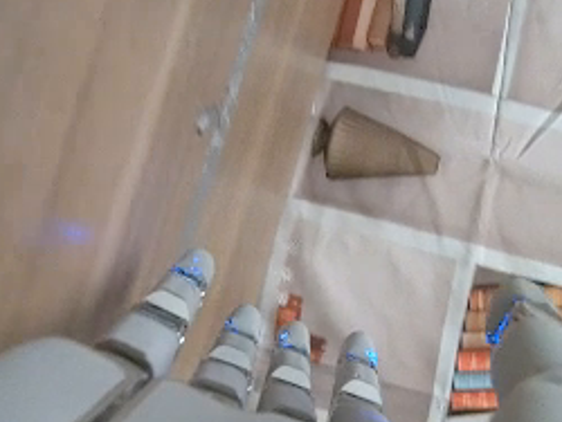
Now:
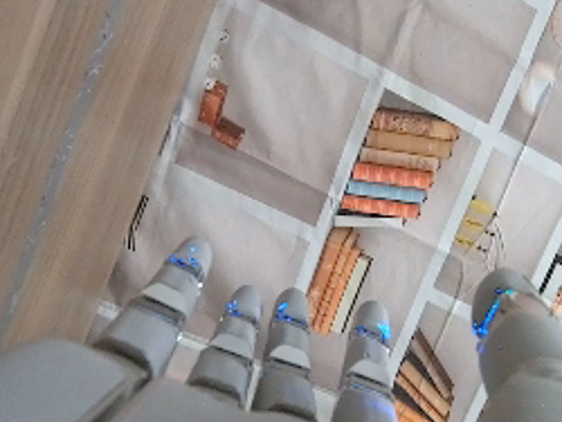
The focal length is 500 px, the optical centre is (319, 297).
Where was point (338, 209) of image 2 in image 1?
[448, 410]
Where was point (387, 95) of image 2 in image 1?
[480, 271]
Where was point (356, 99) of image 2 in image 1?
[446, 283]
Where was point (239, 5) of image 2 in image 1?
[305, 215]
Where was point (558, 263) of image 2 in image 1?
out of view
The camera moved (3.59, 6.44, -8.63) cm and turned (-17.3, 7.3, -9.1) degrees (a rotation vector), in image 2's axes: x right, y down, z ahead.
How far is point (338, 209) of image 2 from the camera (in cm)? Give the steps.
Same point in image 1: (448, 410)
Lens distortion: small, but non-square pixels can throw off triangulation
Depth by eye ≈ 62.7 cm
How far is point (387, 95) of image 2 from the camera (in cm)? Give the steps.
Same point in image 1: (480, 271)
Lens distortion: small, but non-square pixels can throw off triangulation
Depth by eye ≈ 60.3 cm
